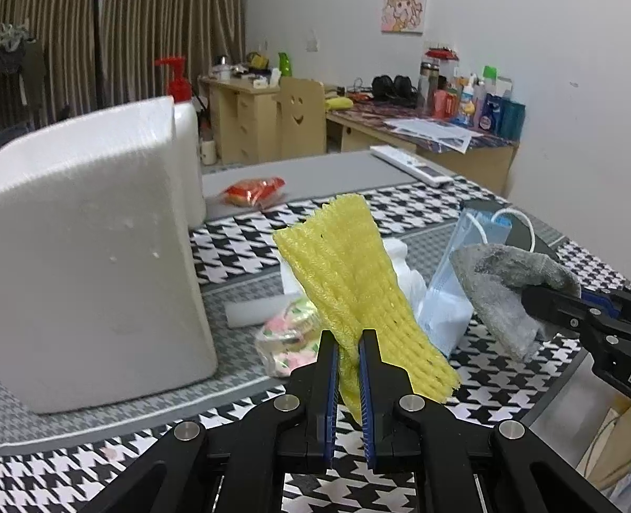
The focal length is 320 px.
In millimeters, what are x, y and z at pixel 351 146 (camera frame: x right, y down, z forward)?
(111, -354, 1000)

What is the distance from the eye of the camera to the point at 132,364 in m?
0.168

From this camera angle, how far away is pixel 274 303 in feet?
0.848

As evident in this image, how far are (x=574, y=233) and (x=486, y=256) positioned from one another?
3.601 ft

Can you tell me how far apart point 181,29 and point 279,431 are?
3874mm

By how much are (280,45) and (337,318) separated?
292.6 centimetres

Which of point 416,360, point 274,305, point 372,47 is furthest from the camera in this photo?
point 372,47

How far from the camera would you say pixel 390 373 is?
8.4 centimetres

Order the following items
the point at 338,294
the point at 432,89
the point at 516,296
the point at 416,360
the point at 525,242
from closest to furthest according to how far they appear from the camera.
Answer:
1. the point at 338,294
2. the point at 416,360
3. the point at 516,296
4. the point at 525,242
5. the point at 432,89

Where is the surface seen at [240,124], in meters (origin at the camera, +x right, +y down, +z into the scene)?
(-0.492, -0.837, 1.921)

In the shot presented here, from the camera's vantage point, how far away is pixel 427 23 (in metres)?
1.117

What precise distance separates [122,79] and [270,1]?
5.637 feet

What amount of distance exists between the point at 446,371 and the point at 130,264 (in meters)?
0.153

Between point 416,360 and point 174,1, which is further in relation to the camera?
point 174,1

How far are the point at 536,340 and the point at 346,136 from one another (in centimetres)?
96.4

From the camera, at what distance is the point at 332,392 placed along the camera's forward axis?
0.080 m

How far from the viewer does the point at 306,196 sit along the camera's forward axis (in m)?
0.444

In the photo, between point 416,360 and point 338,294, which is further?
point 416,360

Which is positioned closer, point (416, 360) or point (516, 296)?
point (416, 360)

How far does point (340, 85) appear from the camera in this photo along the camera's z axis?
5.951 feet

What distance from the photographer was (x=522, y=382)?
199 mm

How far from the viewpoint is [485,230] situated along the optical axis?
20.4 centimetres

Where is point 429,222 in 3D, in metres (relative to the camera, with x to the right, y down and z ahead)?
(0.146, -0.045, 0.398)
